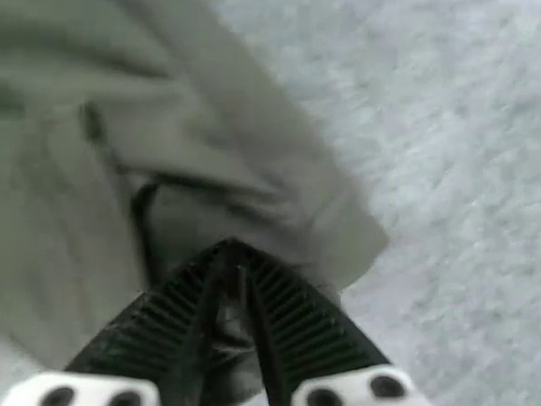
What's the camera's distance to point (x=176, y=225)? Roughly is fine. Estimated at 145 millimetres.
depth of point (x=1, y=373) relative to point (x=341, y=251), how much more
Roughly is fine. Point (x=1, y=373) is 33 millimetres farther back.
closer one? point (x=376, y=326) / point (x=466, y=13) Looks like point (x=466, y=13).
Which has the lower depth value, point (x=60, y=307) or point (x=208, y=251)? Point (x=208, y=251) sits closer.
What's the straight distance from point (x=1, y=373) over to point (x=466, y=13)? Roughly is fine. 233 millimetres or so.
